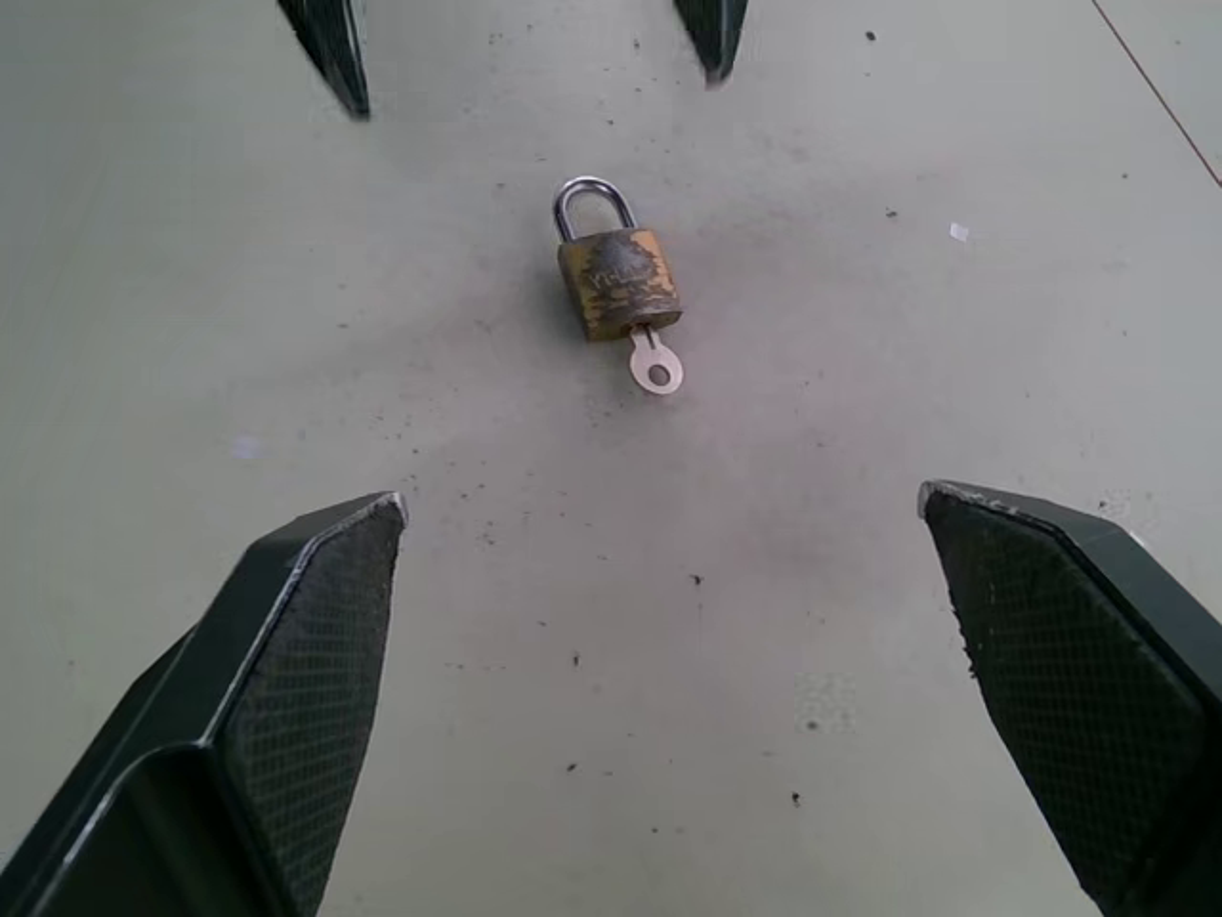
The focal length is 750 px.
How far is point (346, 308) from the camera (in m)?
0.18
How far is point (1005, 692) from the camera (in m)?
0.08
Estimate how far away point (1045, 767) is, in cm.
7.5
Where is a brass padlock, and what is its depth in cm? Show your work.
Pixel: (617, 272)
Edges: (575, 304), (668, 268)
Span in pixels = sqrt((668 - 575)**2 + (304 - 268)**2) = 100 px
Actual span ~ 2.5 cm
Distance = focal length * actual span / span in pixels = 750 * 2.5 / 100 = 18.8 cm
